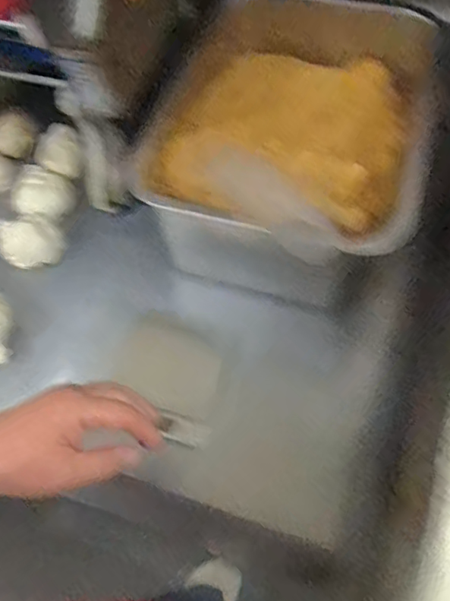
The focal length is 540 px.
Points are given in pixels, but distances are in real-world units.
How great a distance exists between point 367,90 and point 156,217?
0.311 meters

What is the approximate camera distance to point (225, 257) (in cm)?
61.0

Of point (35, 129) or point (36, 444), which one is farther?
point (35, 129)

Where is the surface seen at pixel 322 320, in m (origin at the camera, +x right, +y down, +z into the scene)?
(0.106, 0.022, 0.592)

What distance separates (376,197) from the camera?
1.699ft

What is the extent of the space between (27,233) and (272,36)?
38.5 cm

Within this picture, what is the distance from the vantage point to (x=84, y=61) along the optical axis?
1.575 ft

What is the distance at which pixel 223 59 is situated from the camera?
25.59 inches

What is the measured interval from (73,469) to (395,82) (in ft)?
1.942

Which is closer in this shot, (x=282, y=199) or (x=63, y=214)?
(x=282, y=199)

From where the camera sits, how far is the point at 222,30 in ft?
2.146

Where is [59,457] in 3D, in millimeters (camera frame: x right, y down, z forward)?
(-106, 101, 340)

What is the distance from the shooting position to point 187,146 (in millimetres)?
518

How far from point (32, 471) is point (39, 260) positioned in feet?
1.162

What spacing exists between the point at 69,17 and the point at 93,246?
0.268 metres

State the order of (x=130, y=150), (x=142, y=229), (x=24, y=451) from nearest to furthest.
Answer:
(x=24, y=451)
(x=130, y=150)
(x=142, y=229)

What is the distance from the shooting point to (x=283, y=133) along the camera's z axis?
25.62 inches

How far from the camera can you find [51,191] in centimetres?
66.2

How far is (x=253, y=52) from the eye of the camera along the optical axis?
2.188 ft

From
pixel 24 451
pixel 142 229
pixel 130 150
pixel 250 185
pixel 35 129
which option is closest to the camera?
pixel 24 451

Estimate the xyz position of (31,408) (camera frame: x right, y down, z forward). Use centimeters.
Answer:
(-12.7, 7.0, 34.6)

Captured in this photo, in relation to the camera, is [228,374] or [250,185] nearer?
[250,185]

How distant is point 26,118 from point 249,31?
309 millimetres
